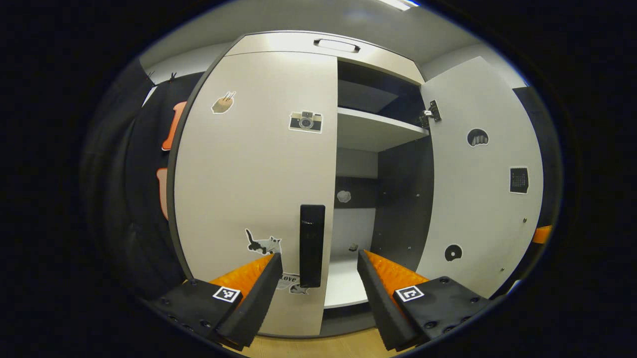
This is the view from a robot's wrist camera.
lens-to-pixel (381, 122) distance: 288 millimeters
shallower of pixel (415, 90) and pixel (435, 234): Pixel (435, 234)
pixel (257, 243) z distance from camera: 194 millimeters
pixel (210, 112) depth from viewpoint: 191 millimeters
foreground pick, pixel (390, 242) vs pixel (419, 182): Pixel (419, 182)
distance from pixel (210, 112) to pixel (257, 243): 239 millimeters
